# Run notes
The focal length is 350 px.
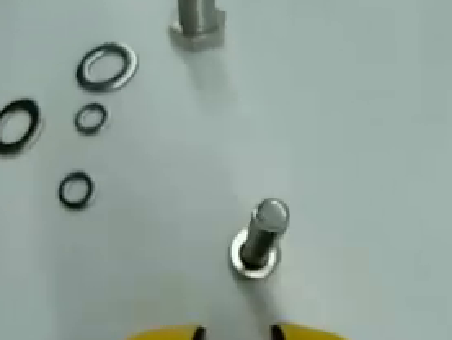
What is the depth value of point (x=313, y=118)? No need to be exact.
165 mm
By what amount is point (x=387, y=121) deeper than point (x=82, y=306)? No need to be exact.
38 mm
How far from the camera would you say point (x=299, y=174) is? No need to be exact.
152 mm
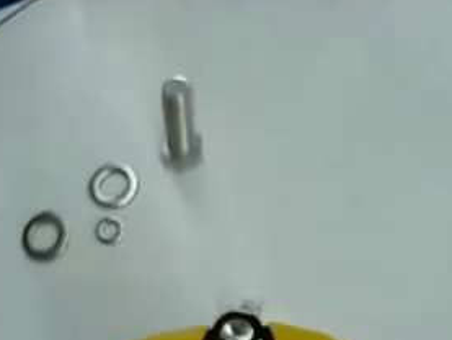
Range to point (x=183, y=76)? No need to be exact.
304 mm
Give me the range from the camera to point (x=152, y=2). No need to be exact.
381 mm
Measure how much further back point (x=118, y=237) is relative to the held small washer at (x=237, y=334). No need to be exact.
88 mm
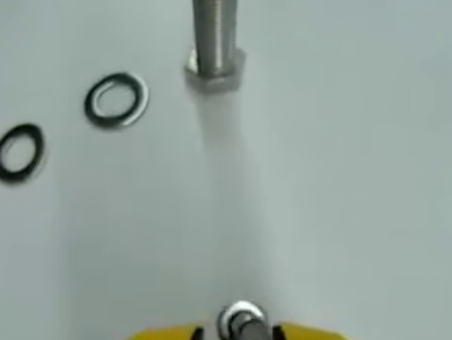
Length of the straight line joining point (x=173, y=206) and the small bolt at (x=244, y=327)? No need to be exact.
61 mm
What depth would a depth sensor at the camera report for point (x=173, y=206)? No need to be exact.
154 mm
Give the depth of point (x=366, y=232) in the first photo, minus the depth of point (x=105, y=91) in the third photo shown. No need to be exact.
-39 mm
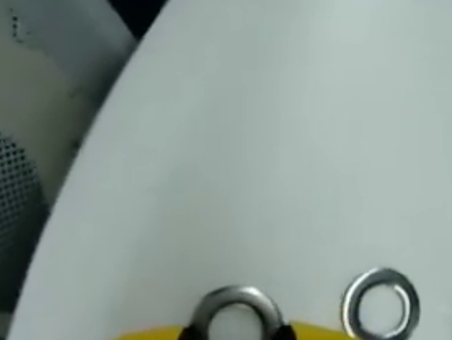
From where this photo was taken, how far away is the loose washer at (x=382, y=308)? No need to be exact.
125 mm
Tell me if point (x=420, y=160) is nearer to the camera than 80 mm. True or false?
False
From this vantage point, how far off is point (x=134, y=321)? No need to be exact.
128 mm
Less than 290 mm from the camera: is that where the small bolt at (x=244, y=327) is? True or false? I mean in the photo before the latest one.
True
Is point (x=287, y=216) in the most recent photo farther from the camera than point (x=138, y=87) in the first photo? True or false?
False
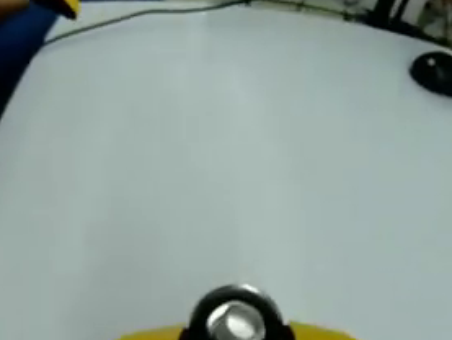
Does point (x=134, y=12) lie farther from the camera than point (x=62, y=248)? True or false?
True
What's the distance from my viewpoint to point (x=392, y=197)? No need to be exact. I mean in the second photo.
242 mm
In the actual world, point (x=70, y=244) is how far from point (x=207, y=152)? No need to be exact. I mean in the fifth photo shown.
121 mm
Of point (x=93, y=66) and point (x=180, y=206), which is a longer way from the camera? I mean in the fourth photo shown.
Point (x=93, y=66)
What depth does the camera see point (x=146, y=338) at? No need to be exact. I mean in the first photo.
89 mm
